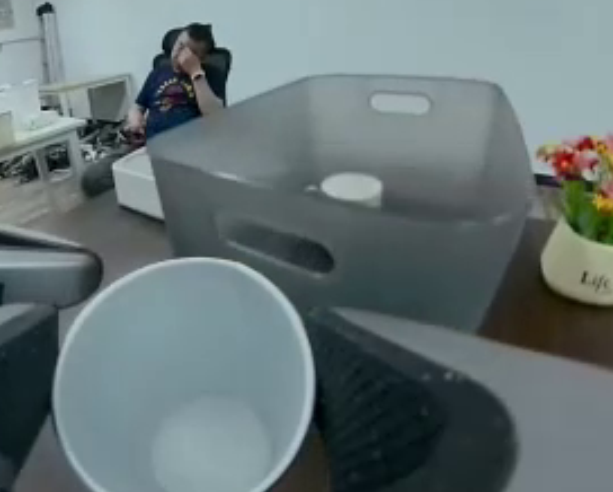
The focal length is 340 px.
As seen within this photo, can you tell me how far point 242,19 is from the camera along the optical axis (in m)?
2.409

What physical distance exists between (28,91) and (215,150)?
5.129ft

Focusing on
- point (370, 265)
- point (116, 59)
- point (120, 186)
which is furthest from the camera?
point (116, 59)

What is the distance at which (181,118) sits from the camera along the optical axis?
1.455m

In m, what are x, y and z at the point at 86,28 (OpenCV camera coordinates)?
(-2.607, -2.639, 2.974)

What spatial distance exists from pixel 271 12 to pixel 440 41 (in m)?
1.303

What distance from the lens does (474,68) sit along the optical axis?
211.9 centimetres

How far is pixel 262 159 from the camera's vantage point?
382 mm

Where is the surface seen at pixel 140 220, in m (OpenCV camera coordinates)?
(-0.288, -0.036, 0.557)

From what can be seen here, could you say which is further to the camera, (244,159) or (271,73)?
(271,73)

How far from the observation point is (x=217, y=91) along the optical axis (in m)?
1.584

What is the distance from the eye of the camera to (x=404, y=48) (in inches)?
86.31

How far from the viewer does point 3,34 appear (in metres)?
2.727

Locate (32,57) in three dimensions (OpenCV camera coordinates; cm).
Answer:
(-386.4, -259.8, 326.9)

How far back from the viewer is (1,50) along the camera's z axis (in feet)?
9.172

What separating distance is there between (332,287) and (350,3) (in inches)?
102.03

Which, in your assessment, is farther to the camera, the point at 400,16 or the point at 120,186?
the point at 400,16

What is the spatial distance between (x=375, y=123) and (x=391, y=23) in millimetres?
2177

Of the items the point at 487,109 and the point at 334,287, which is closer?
the point at 334,287

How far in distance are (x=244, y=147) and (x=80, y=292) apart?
24.7cm

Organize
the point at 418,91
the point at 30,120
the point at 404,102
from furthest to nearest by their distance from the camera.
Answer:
the point at 404,102, the point at 30,120, the point at 418,91

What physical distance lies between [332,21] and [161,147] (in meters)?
2.544

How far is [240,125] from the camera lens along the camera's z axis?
33.4cm
